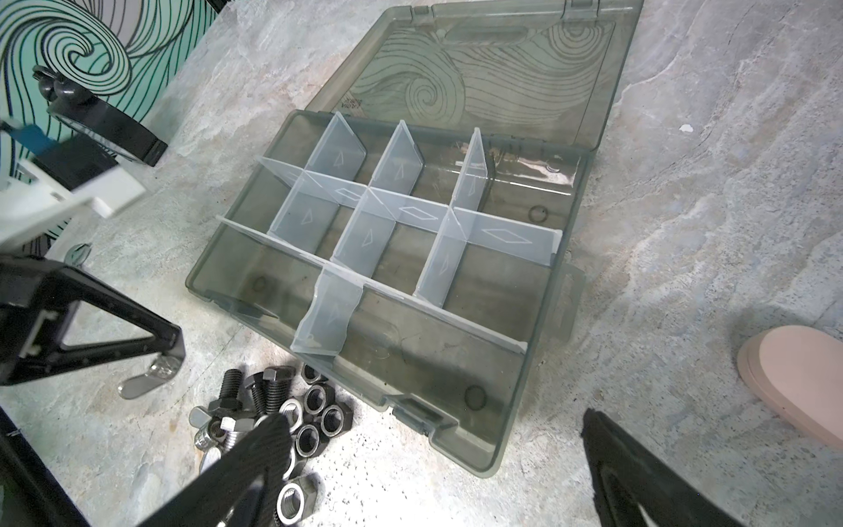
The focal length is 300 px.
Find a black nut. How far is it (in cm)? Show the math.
Pixel: (338, 416)
Endpoints: (320, 427), (352, 411)
Apparent span = sqrt((352 - 320)^2 + (427 - 411)^2) = 36 px
True span: about 2.6 cm
Depth = focal length * true span / apparent span = 300 * 2.6 / 36 = 21.7 cm
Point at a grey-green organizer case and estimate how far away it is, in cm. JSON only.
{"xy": [507, 68], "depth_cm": 31.0}
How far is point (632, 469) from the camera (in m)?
0.063
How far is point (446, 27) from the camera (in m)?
0.365
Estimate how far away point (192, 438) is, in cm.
26.8
